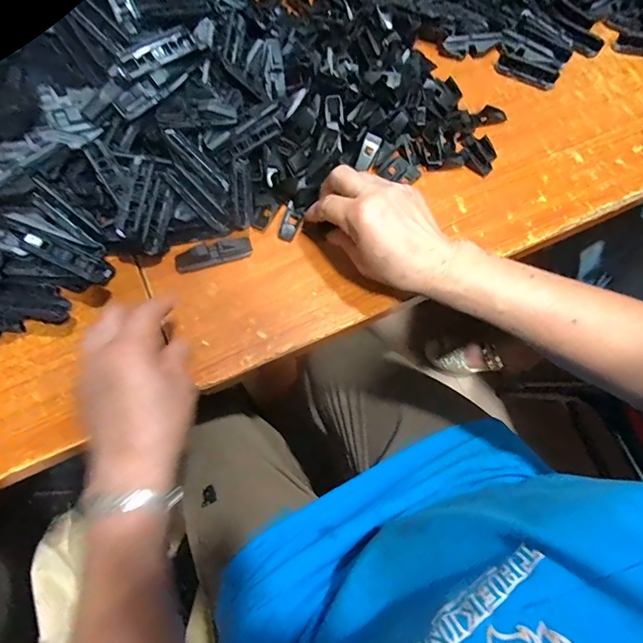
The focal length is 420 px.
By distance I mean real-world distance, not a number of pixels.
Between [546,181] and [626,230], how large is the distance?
17.4cm

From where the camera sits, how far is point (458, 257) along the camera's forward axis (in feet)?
1.112

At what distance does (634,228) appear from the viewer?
0.552 meters

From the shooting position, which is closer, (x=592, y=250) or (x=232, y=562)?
(x=232, y=562)

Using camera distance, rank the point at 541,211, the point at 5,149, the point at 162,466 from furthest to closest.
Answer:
the point at 541,211 → the point at 5,149 → the point at 162,466

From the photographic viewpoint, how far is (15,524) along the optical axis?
2.557ft

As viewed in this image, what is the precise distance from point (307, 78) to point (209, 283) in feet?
0.846

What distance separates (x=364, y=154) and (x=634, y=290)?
408 millimetres

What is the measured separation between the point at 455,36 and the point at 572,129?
0.183 metres

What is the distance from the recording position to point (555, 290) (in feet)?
1.081

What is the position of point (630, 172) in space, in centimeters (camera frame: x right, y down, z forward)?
(35.3, -16.9, 48.3)

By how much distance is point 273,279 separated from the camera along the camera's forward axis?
424 mm

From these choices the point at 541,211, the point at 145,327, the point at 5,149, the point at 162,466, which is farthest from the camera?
the point at 541,211

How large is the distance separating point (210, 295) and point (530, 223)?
34.5 centimetres

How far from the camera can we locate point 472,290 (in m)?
0.332

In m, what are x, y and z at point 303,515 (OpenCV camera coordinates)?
(-0.019, 0.207, 0.451)

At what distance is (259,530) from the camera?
0.439 meters

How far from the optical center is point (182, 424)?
0.974 ft

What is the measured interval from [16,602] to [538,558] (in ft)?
3.097

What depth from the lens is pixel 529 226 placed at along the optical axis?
455 mm

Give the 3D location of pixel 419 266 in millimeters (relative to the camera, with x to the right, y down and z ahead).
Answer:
(78, -44, 337)

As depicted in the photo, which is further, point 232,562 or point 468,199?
point 468,199

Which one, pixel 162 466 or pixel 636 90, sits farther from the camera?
pixel 636 90
